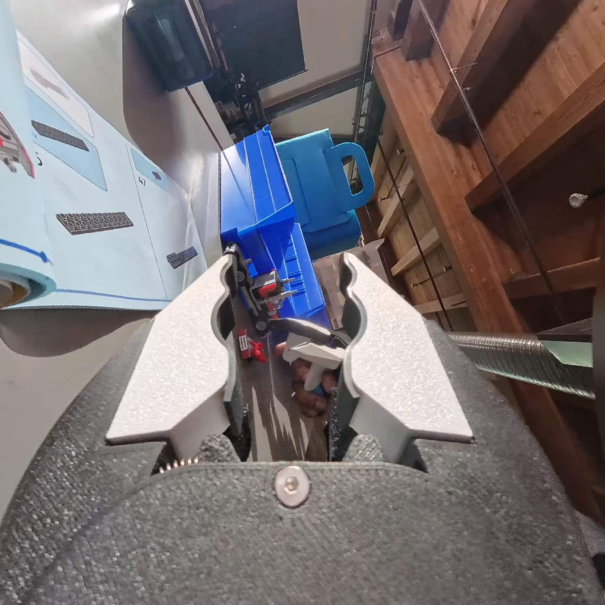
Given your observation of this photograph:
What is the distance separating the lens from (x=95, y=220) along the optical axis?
0.140 metres

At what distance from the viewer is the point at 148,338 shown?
0.279ft

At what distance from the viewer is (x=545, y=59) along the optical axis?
2.581 m

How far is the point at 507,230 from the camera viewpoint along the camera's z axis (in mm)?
3810

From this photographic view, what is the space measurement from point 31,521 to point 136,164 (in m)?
0.218

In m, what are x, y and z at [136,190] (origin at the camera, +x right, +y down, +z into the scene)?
(-0.114, -0.077, 0.192)

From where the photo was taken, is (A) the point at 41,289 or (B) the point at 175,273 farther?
(B) the point at 175,273

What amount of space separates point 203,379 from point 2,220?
62mm

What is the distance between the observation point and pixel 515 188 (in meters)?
3.418

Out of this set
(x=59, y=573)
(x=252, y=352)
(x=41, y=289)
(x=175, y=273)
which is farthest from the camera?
(x=252, y=352)

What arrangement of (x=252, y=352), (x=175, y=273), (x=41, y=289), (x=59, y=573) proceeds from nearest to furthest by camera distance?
(x=59, y=573) < (x=41, y=289) < (x=175, y=273) < (x=252, y=352)

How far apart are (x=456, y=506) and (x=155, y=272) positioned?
0.619 feet

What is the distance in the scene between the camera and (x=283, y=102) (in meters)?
4.800

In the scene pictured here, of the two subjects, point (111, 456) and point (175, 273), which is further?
point (175, 273)

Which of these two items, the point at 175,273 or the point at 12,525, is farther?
the point at 175,273

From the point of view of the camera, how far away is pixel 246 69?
3.849 m

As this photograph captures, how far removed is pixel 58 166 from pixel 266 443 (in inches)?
11.37

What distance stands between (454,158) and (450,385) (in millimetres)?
4871

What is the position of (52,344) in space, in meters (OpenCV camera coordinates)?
(-0.092, 0.015, 0.104)

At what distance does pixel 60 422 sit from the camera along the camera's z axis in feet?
0.209

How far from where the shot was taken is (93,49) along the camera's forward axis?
0.619 feet

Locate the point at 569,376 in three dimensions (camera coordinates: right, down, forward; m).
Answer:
(1.973, 0.541, 2.280)

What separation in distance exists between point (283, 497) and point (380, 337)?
49 millimetres
